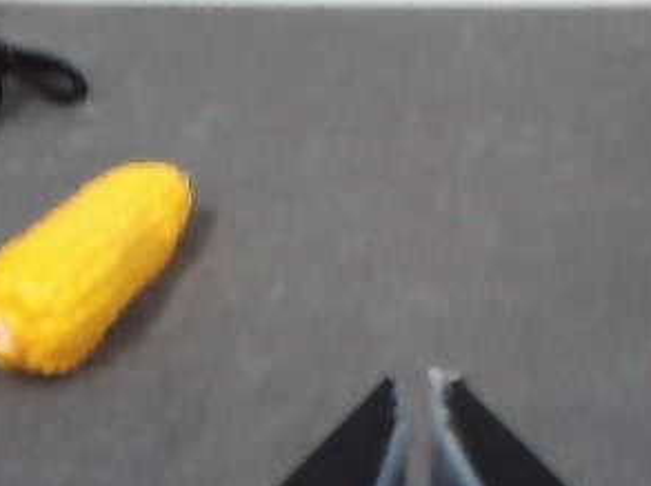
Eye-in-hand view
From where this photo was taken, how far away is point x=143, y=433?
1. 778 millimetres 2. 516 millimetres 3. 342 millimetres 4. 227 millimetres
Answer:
3.
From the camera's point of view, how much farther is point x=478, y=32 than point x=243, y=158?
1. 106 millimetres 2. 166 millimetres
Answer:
2.
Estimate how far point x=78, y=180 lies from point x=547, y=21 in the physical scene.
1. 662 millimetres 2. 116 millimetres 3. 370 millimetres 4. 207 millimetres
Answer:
3.
